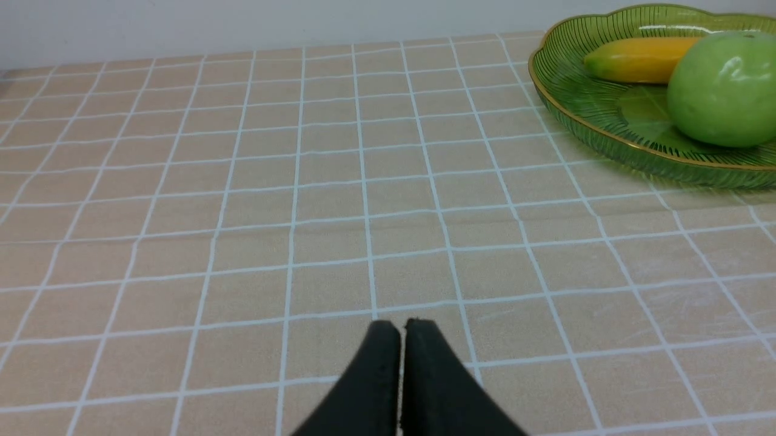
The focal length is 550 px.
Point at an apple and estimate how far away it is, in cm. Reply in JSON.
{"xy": [723, 77], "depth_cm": 34.2}
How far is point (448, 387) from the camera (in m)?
0.086
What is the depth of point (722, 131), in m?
0.359
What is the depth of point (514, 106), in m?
0.441
